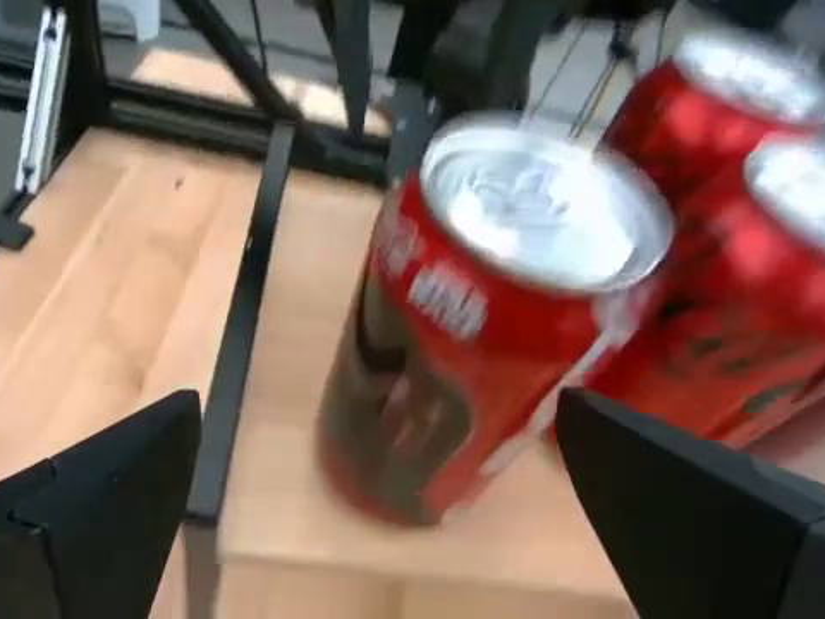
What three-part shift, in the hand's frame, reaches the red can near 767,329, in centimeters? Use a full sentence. In the tool frame, the red can near 767,329 is offset from the fingertips by 10 centimeters right, 0 centimeters up and 4 centimeters forward.
